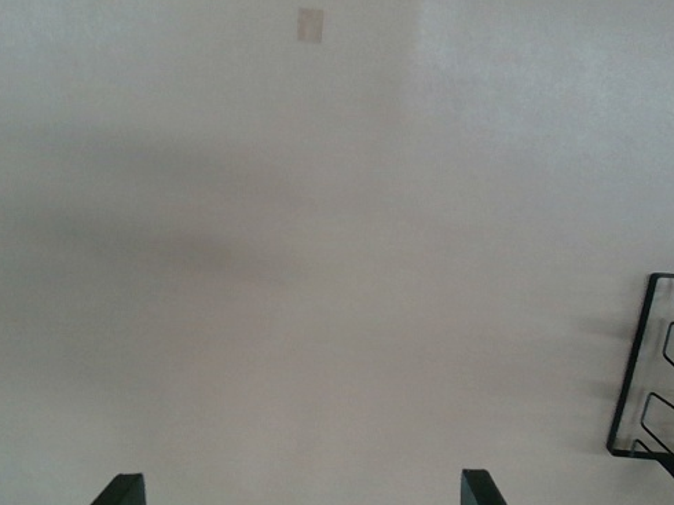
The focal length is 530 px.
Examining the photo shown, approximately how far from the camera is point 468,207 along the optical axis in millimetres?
557

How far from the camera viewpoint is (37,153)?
561 millimetres

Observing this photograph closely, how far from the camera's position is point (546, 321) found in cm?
58.5

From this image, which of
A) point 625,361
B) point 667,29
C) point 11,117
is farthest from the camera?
point 625,361

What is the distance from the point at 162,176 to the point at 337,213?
18.7 centimetres

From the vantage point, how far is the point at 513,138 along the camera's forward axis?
537 millimetres

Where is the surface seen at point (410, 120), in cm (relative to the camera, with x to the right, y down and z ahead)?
(7.3, -13.1, 53.7)

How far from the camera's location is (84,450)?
65.5 centimetres

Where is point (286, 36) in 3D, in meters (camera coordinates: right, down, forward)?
(-0.048, -0.207, 0.522)

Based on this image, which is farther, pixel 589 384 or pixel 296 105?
pixel 589 384

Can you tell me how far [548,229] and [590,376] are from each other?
0.606ft

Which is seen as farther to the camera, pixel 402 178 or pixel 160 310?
pixel 160 310

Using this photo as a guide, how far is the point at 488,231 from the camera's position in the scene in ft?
1.845

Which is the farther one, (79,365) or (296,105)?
(79,365)

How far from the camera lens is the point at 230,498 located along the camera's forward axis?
2.180 ft

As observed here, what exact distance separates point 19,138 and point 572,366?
649mm

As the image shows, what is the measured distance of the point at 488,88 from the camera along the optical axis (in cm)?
52.6

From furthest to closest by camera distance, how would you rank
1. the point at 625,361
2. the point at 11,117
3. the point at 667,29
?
the point at 625,361
the point at 11,117
the point at 667,29

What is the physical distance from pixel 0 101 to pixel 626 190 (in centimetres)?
64.6

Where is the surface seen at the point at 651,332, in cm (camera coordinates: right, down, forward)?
(35.0, 8.9, 58.4)

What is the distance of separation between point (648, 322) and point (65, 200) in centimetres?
64.9

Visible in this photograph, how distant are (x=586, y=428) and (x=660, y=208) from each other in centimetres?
26.7

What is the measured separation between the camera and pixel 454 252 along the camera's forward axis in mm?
570
